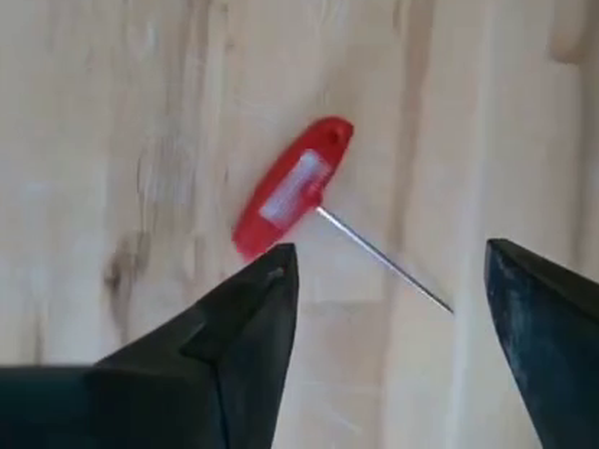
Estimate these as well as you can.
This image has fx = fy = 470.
How far is the red-handled T-key at (292, 186) from the end of the gripper fingers? In inches, please. Distance from the claw tips to the red-handled T-key at (292, 186) is estimated at 4 inches.
